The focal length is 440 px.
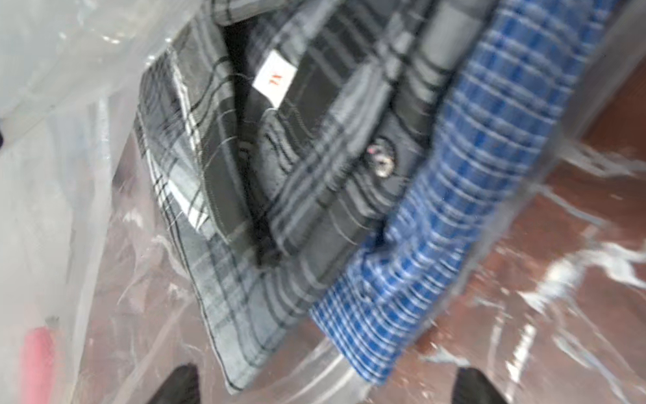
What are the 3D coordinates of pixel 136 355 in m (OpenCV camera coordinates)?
(-0.169, 0.126, 0.420)

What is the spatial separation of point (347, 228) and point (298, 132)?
0.04m

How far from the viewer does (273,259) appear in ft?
0.62

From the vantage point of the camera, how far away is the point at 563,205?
14.3cm

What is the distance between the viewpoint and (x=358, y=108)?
0.498 feet

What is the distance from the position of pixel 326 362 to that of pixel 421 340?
0.200ft

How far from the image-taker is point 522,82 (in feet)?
0.38

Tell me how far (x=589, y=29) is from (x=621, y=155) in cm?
3.8

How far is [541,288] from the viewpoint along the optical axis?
0.491 ft

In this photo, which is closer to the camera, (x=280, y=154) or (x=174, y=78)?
(x=280, y=154)

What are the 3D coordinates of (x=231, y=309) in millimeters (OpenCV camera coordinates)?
(-43, 45, 215)

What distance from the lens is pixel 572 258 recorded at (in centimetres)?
14.2

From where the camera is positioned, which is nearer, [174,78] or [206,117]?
[206,117]

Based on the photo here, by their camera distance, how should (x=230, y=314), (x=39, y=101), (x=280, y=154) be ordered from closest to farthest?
(x=39, y=101) < (x=280, y=154) < (x=230, y=314)

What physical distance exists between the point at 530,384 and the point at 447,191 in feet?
0.23

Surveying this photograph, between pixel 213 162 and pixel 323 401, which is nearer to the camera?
pixel 213 162

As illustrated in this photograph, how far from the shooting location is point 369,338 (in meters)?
0.17

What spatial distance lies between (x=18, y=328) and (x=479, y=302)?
676mm

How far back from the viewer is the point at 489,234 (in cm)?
16.1

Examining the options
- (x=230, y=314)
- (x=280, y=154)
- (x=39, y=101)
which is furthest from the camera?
(x=230, y=314)

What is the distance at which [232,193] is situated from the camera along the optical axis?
19.5 centimetres

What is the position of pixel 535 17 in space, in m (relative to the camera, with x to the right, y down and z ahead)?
(0.056, -0.045, 0.109)

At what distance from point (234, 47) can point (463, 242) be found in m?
0.13
